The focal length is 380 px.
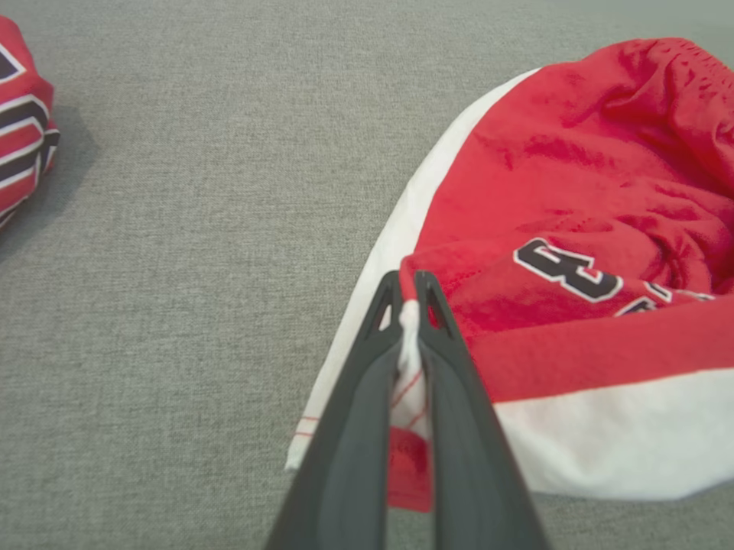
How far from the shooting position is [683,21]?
30.7 centimetres

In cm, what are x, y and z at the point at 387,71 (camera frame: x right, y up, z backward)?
(1.2, 12.2, -21.9)

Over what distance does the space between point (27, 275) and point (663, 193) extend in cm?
27.8

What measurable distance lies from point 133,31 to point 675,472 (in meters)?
0.331

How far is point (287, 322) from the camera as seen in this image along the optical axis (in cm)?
14.8

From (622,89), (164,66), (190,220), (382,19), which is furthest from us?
(382,19)

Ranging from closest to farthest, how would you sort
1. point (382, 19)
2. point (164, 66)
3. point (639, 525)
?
point (639, 525), point (164, 66), point (382, 19)

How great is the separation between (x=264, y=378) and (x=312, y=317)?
2.8cm

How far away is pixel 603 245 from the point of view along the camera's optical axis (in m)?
0.124

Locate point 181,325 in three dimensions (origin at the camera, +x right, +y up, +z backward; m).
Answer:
(-0.069, -0.019, -0.146)

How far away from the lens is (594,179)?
17.7 cm

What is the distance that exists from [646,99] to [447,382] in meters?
0.207

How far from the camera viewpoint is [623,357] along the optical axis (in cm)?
9.0

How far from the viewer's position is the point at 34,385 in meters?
0.135

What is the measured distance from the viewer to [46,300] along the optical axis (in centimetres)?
14.8

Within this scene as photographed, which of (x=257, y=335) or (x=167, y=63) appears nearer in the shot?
(x=257, y=335)

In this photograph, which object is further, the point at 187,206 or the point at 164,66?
the point at 164,66

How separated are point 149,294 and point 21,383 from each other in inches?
1.95

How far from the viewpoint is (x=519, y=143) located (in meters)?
0.177

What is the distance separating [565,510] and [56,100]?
0.971 feet

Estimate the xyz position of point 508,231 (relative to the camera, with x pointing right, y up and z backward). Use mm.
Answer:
(60, 18, -154)

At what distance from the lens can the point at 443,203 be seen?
0.159 meters

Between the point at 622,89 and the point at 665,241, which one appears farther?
the point at 622,89
